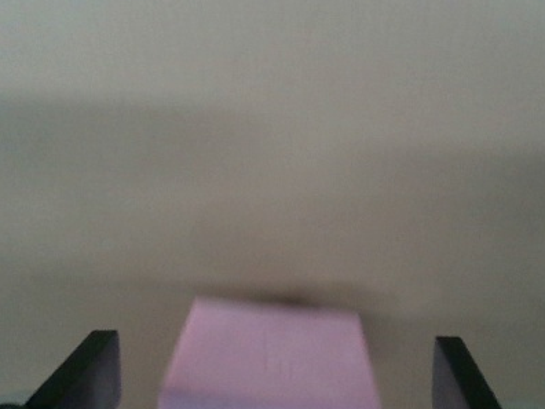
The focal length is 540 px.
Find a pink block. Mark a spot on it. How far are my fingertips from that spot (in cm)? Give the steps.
Where the fingertips would meet: pixel (277, 361), depth ≈ 16.4 cm
Pink block: pixel (269, 395), depth ≈ 15.0 cm
Ahead = object depth - fingertip depth = 15.0 - 16.4 = -1.4 cm
Right of the fingertips ≈ -0.2 cm
Down from the fingertips ≈ 0.4 cm
Total distance = √(ahead² + right² + down²) = √((-1.4)² + (-0.2)² + 0.4²) = 1.5 cm
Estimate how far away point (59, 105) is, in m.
0.18
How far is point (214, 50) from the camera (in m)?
0.18
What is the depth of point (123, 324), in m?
0.20
